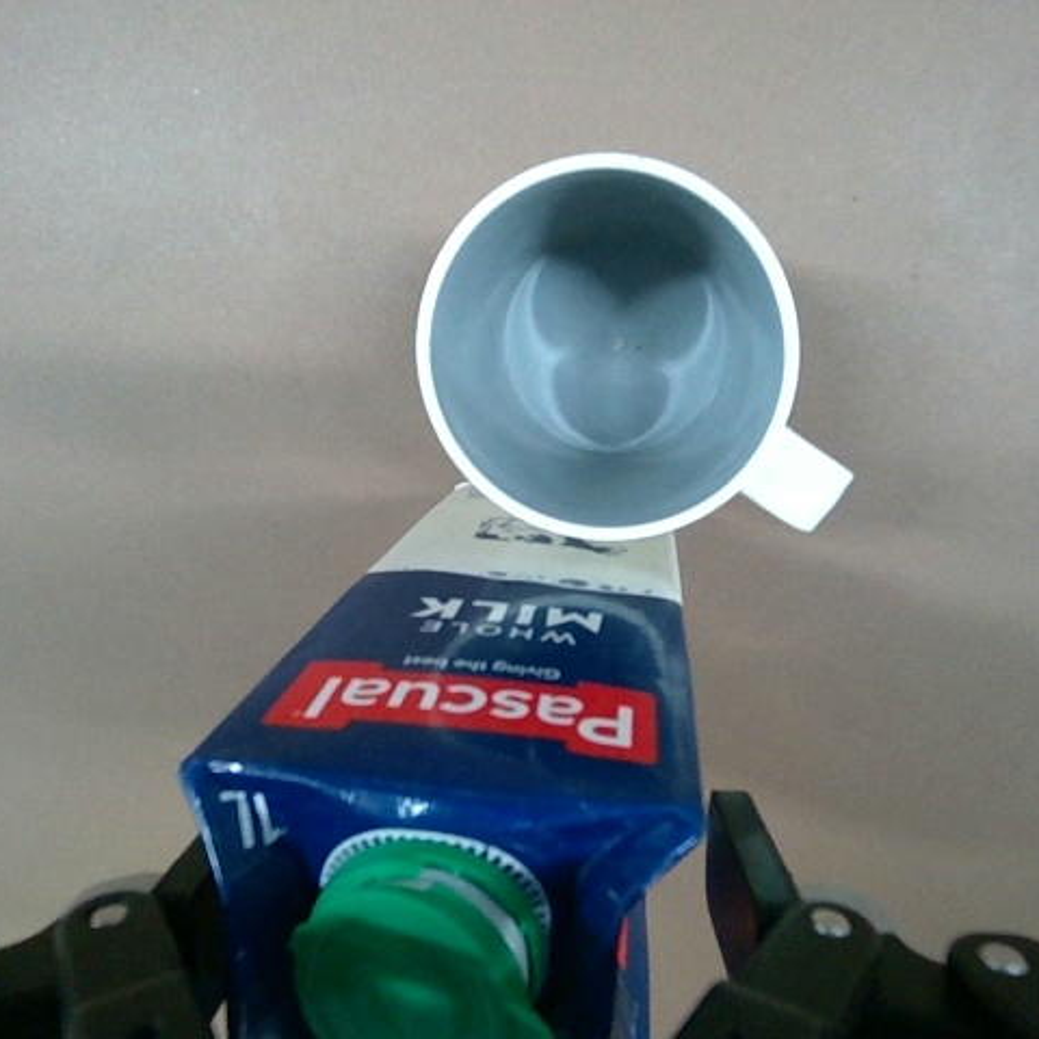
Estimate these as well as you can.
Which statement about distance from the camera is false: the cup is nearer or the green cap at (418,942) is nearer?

The cup is nearer

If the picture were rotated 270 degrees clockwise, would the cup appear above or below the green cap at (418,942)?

Above

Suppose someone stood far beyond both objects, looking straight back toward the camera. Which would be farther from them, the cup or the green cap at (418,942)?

The green cap

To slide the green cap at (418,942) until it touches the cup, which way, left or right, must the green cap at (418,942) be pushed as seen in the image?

Right

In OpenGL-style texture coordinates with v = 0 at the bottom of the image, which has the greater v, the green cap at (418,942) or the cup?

The cup

